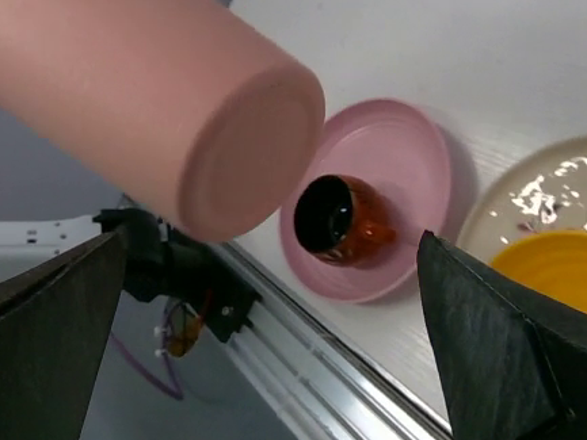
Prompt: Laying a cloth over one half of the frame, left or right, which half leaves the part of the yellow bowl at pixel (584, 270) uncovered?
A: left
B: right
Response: A

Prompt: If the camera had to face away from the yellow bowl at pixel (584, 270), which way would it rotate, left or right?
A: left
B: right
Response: A

